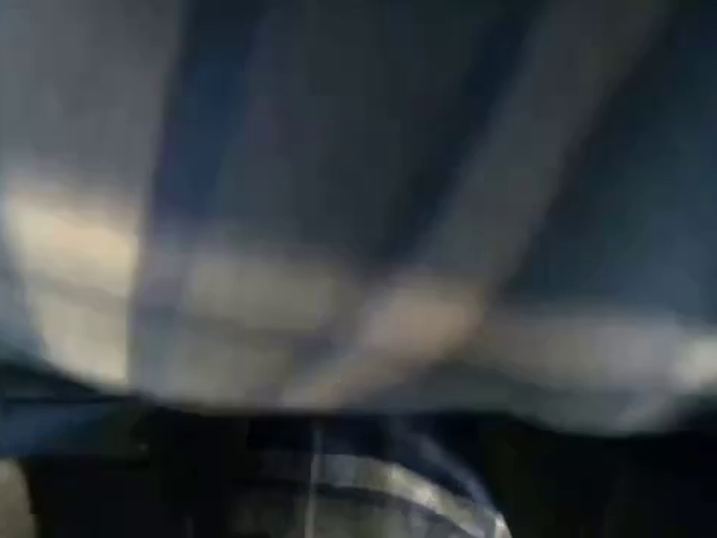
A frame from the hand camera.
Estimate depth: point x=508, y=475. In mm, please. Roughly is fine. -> 91
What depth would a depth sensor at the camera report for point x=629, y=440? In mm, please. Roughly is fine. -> 64
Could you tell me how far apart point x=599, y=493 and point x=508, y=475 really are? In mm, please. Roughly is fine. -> 25
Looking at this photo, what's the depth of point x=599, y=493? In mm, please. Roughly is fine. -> 68
